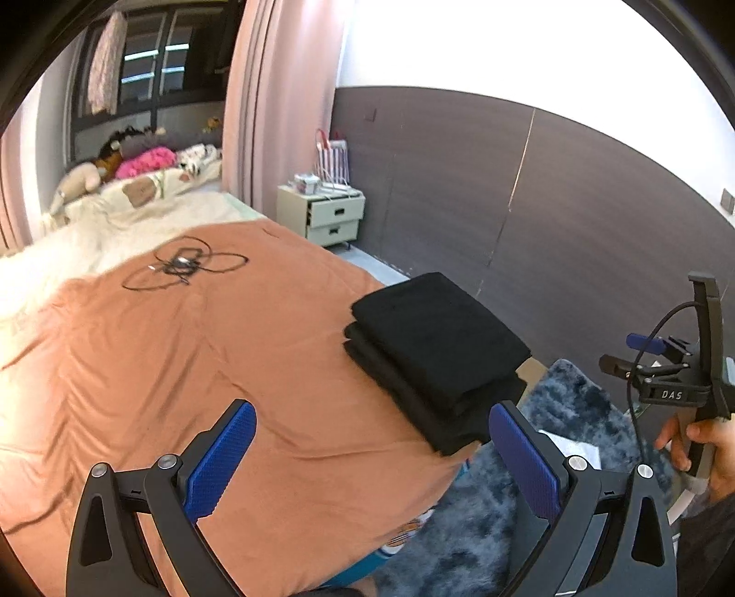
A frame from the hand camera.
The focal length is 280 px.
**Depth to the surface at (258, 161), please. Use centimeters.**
About 130.8 cm.

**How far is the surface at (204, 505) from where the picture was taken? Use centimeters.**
Depth: 6.0 cm.

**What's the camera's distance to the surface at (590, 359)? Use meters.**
Around 1.014 m.

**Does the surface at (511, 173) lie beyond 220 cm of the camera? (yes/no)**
no

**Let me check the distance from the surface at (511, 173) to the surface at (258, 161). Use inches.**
The distance is about 51.0 in.

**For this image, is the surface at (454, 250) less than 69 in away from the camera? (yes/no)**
yes

